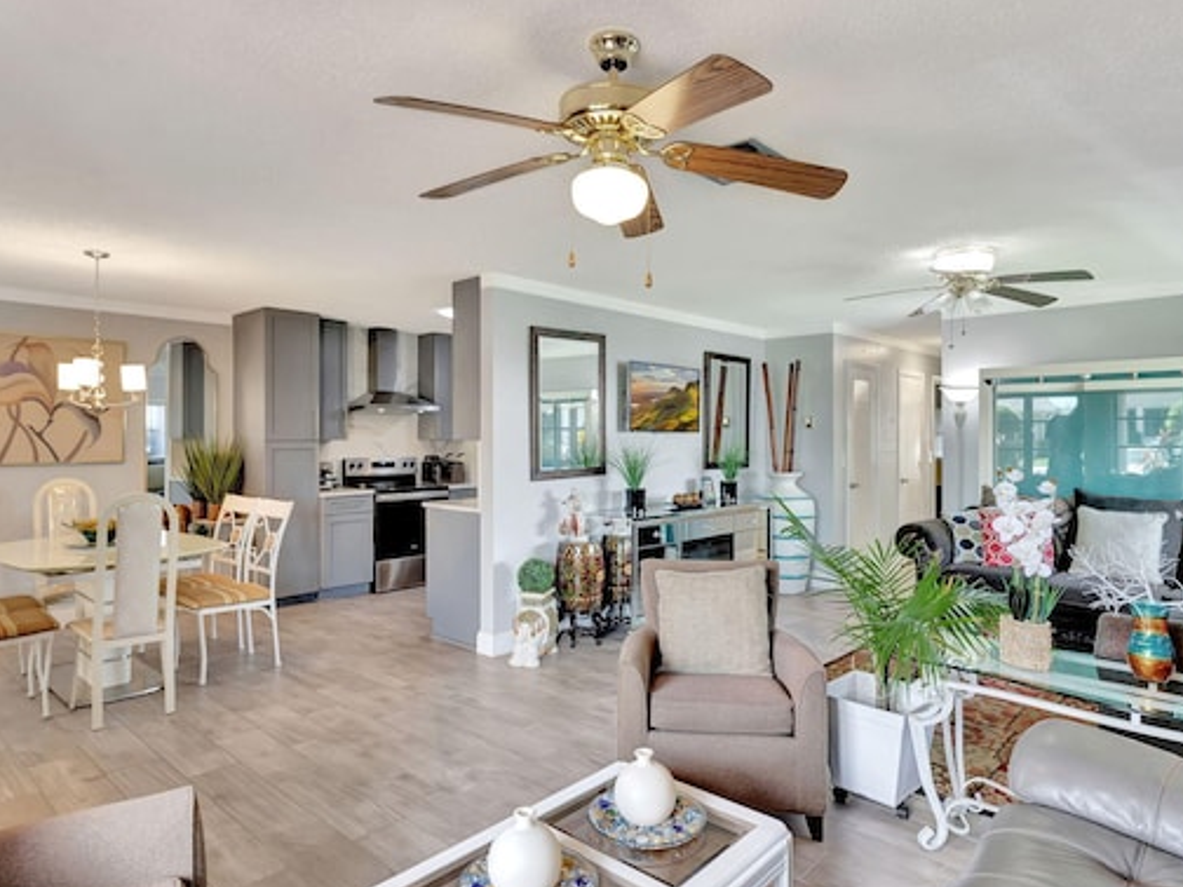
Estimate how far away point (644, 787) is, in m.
1.776
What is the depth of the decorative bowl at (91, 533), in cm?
393.2
